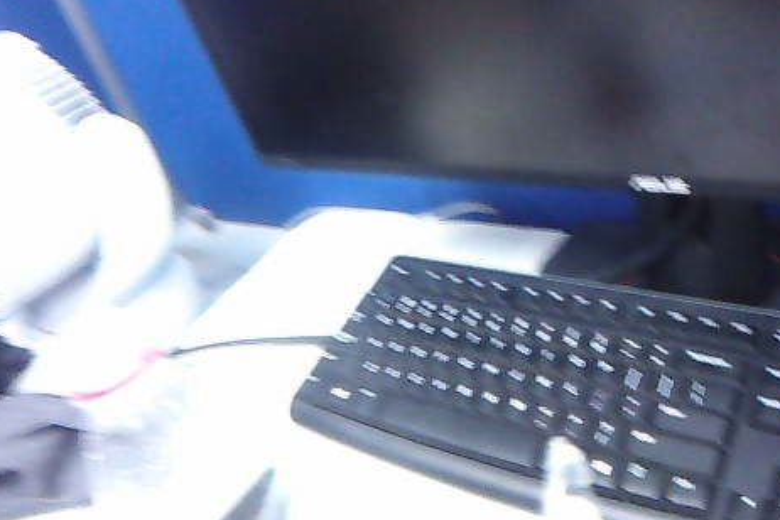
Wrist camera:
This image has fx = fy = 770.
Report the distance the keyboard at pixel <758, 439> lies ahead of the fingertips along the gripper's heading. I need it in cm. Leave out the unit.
21.0
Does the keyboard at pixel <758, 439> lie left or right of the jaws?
right
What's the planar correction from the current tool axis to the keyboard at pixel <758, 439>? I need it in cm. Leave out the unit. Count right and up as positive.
[14.5, -24.7]
